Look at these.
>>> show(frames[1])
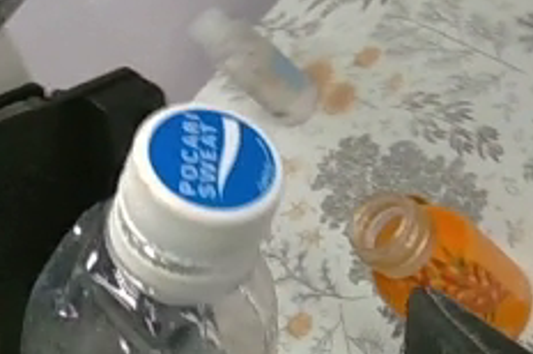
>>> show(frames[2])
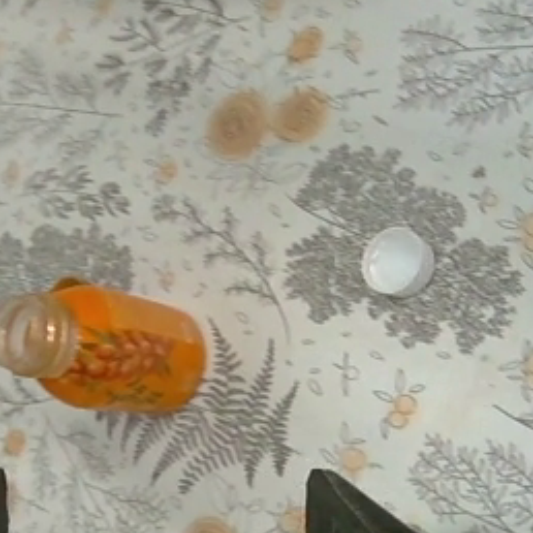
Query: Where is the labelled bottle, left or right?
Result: Left
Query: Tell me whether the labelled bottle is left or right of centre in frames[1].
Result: Right
